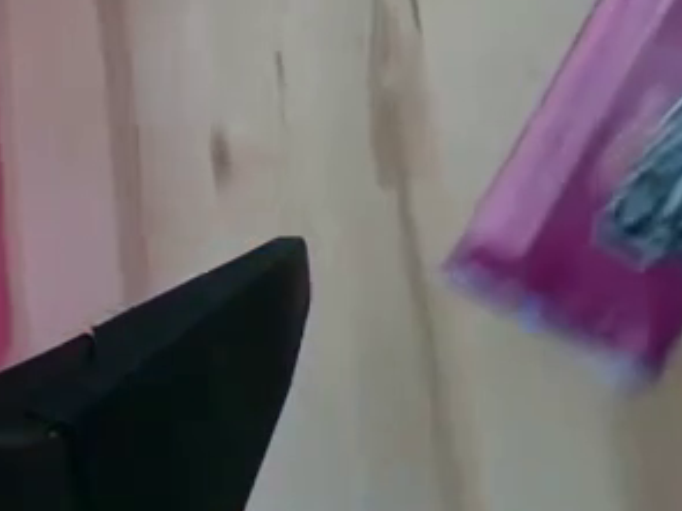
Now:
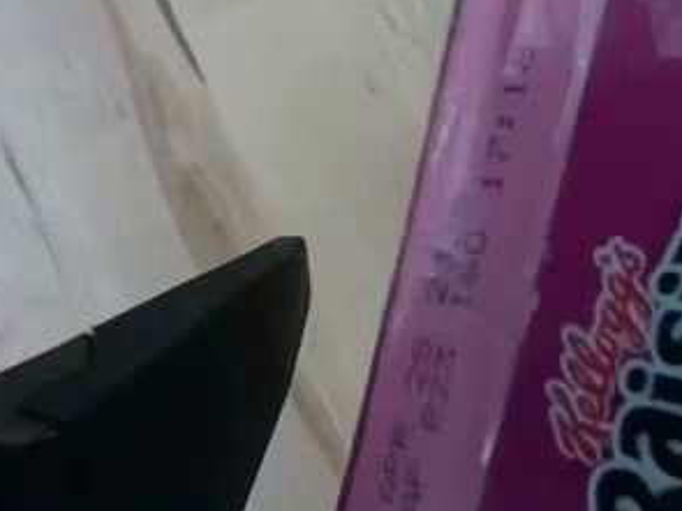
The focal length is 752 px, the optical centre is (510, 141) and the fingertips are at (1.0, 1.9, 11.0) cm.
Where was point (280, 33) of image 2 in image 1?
[481, 16]
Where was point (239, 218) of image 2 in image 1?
[412, 132]
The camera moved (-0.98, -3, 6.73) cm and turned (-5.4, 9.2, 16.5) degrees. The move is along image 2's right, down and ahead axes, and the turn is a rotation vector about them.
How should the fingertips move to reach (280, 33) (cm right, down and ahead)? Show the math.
Same point in image 1: (481, 16)
Lens distortion: small
Corrected for the turn = (481, 16) rotated by (5.4, -9.2, -16.5) degrees = (311, -29)
Shift in y = -29 - 33 = -62 px
Pixels from centre = -29 - 141 = -170 px
Depth = (focal length * move down - pixels from centre * move ahead) / shift = (752 * (-3) - (-170) * 6.73) / (-62) = (-2256 - (-1144.1)) / (-62) = -1111.9 / (-62) = 17.9 cm
Right of the camera = (x - centre x) * depth / focal length = (280 - 510) * 17.9 / 752 = -5.5 cm
Down from the camera = (y - centre y) * depth / focal length = (33 - 141) * 17.9 / 752 = -2.6 cm
Offset = (right, down, depth) - fingertips = (-5.5, -2.6, 17.9) - (1.0, 1.9, 11.0) = (-6.5, -4.5, 6.9) cm
Would the fingertips close on that exact spot? no
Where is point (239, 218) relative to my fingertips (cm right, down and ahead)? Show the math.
Same point in image 1: (412, 132)
Lens distortion: small
Corrected for the turn = (412, 132) rotated by (5.4, -9.2, -16.5) degrees = (278, 107)
Shift in y = 107 - 218 = -111 px
Pixels from centre = 107 - 141 = -34 px
Depth = (focal length * move down - pixels from centre * move ahead) / shift = (752 * (-3) - (-34) * 6.73) / (-111) = (-2256 - (-228.82)) / (-111) = -2027.18 / (-111) = 18.3 cm
Right of the camera = (x - centre x) * depth / focal length = (239 - 510) * 18.3 / 752 = -6.6 cm
Down from the camera = (y - centre y) * depth / focal length = (218 - 141) * 18.3 / 752 = 1.9 cm
Offset = (right, down, depth) - fingertips = (-6.6, 1.9, 18.3) - (1.0, 1.9, 11.0) = (-7.6, 0.0, 7.3) cm
Would the fingertips close on that exact spot? no
